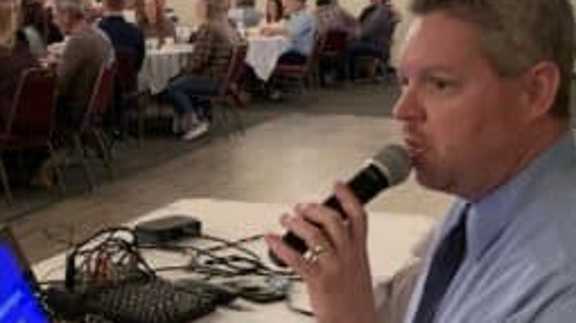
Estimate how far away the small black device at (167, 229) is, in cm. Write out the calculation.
Edges: (134, 239), (201, 221)
Actual span ≈ 16.0 cm
Span in pixels = √((201 - 134)² + (239 - 221)²) = 69 px
Focal length ≈ 1030 px
Depth = focal length × actual span / span in pixels = 1030 × 16.0 / 69 = 238.8 cm
